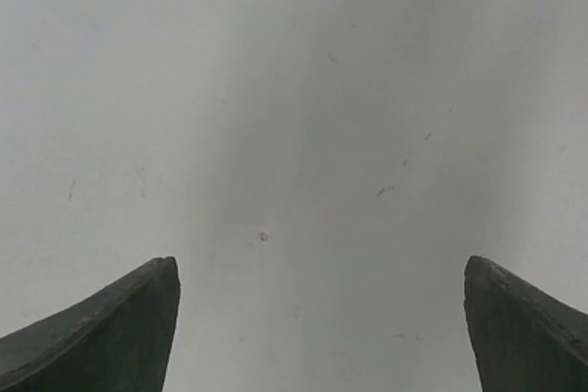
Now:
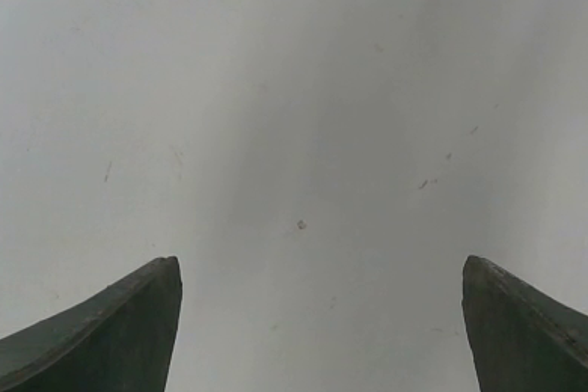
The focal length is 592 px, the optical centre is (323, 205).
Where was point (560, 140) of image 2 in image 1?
[513, 143]
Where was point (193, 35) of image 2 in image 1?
[152, 51]
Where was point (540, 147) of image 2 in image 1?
[494, 150]
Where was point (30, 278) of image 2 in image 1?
[0, 299]
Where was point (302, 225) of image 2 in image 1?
[265, 236]
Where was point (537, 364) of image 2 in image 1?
on the gripper
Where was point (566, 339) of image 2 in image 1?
on the gripper
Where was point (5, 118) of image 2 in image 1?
out of view
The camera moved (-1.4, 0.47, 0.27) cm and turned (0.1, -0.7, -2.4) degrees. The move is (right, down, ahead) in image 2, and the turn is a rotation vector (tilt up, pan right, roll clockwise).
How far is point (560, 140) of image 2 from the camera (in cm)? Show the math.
Same point in image 1: (513, 143)
Lens distortion: small
Corrected for the turn = (513, 143) rotated by (-0.1, 0.7, 2.4) degrees = (523, 152)
Parallax in x = 523 - 560 = -37 px
Pixels from centre = 523 - 323 = 200 px
Depth = (focal length * move right - pixels from centre * move ahead) / parallax = (592 * (-1.4) - 200 * 0.27) / (-37) = (-828.8 - 54) / (-37) = -882.8 / (-37) = 23.9 cm
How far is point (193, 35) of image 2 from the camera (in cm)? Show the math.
Same point in image 1: (152, 51)
Lens distortion: small
Corrected for the turn = (152, 51) rotated by (-0.1, 0.7, 2.4) degrees = (166, 46)
Parallax in x = 166 - 193 = -27 px
Pixels from centre = 166 - 323 = -157 px
Depth = (focal length * move right - pixels from centre * move ahead) / parallax = (592 * (-1.4) - (-157) * 0.27) / (-27) = (-828.8 - (-42.39)) / (-27) = -786.41 / (-27) = 29.1 cm
